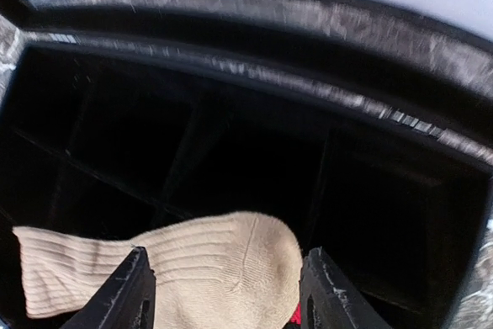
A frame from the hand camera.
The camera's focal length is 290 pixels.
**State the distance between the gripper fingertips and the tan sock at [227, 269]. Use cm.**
I estimate 5.5 centimetres.

